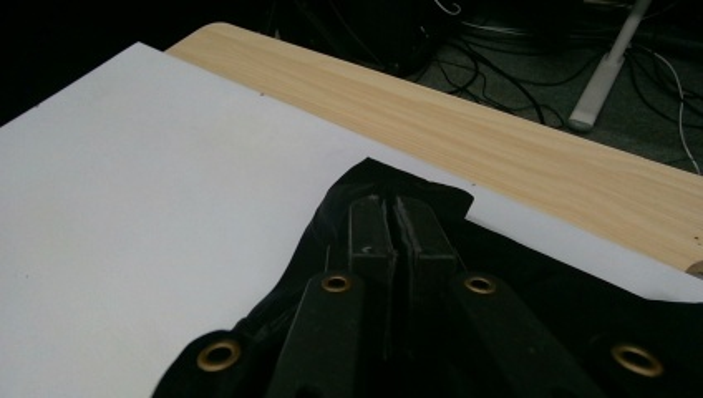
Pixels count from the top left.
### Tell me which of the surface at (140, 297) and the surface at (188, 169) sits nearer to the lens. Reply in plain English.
That would be the surface at (140, 297).

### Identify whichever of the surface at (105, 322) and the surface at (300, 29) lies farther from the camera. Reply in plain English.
Probably the surface at (300, 29).

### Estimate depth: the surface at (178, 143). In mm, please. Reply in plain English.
Close to 299 millimeters.

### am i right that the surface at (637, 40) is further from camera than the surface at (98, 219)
Yes.

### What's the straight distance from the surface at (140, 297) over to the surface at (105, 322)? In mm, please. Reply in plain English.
They're about 22 millimeters apart.

